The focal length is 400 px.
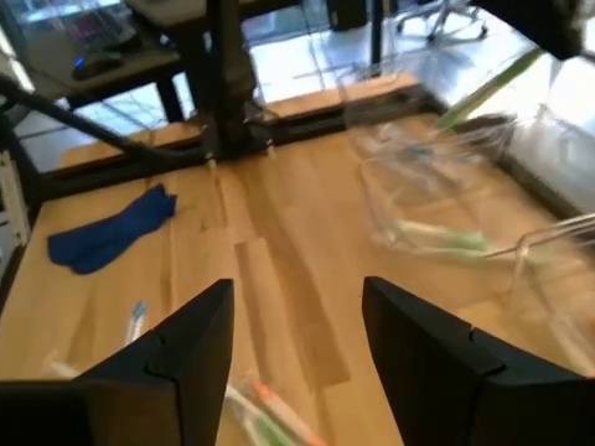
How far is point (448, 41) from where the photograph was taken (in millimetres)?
3189

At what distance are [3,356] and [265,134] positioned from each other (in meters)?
0.51

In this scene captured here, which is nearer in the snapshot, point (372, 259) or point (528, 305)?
point (528, 305)

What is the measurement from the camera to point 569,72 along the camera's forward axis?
266.4 cm

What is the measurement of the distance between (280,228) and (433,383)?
1.630ft

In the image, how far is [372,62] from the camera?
9.067ft

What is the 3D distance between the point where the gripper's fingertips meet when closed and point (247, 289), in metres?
0.39

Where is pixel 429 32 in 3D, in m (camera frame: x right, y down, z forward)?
(1.072, -1.557, 3.355)

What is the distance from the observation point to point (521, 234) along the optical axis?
0.52 m

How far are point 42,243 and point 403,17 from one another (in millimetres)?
3629

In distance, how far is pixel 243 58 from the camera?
0.60 metres

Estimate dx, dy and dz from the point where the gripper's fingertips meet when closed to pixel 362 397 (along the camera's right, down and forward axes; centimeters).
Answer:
(5.8, 14.5, 27.1)

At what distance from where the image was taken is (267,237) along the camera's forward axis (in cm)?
55.5

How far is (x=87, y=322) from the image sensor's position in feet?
1.54

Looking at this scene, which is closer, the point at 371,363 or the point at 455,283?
the point at 371,363

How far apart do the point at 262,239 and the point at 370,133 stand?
30.0cm

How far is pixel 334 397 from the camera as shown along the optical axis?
38.3cm

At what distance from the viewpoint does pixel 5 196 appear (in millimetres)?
598

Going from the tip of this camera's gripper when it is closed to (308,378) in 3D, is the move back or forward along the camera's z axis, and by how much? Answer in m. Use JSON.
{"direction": "forward", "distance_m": 0.289}

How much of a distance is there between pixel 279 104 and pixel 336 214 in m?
0.36

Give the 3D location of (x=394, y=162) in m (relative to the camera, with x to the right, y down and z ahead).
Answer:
(0.151, -0.094, 0.642)

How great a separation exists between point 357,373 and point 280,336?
8.9cm

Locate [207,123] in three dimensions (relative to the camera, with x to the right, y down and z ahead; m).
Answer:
(-0.174, -0.192, 0.763)

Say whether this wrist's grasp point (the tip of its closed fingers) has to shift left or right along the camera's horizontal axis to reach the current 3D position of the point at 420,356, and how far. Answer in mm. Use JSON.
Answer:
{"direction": "right", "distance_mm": 21}

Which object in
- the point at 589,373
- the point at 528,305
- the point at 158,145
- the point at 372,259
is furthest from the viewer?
the point at 158,145

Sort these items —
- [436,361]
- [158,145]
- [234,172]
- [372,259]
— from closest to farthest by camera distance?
[436,361] < [372,259] < [234,172] < [158,145]

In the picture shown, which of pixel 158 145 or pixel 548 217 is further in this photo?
pixel 158 145
